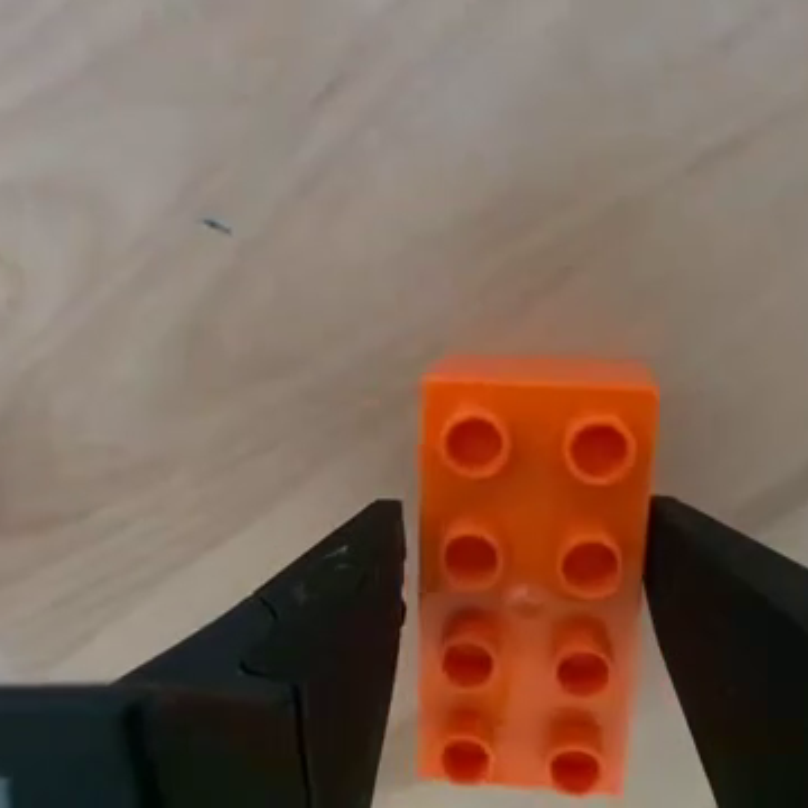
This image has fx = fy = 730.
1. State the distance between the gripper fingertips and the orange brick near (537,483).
~15 mm
